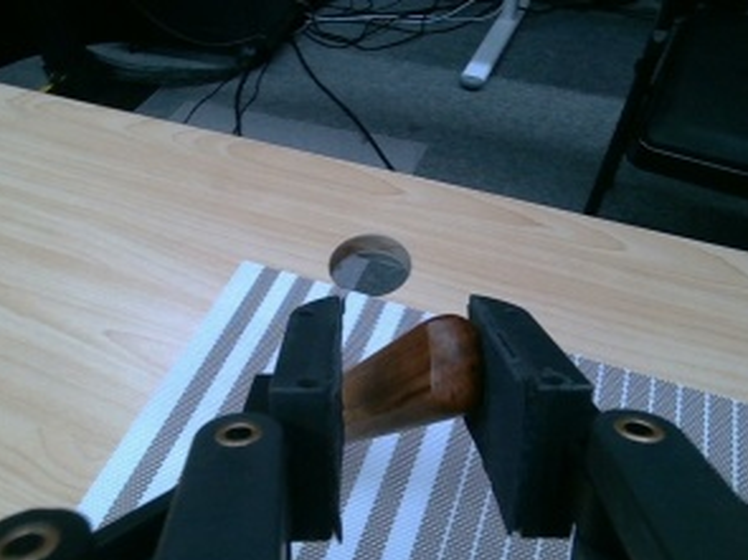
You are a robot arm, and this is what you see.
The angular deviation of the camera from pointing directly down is 39°.
